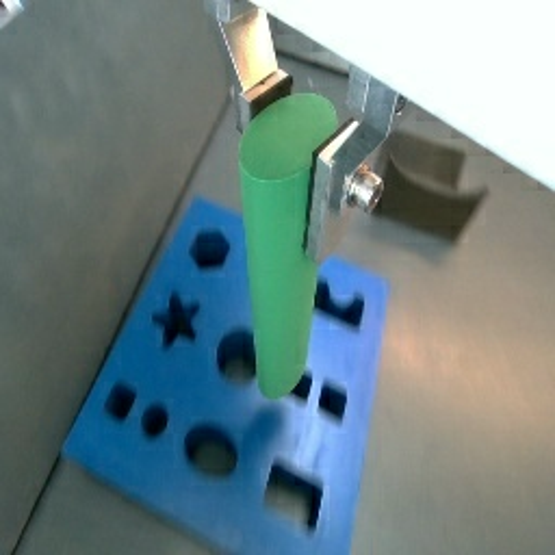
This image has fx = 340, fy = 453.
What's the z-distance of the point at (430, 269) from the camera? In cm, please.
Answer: 43.3 centimetres.
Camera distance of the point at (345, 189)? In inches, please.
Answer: 4.5 inches.
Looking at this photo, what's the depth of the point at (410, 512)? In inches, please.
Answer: 12.3 inches.
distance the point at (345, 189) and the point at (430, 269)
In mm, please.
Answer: 367 millimetres.
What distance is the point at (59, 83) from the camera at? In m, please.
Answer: 0.339 metres.
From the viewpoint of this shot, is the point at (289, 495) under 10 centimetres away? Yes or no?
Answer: No.
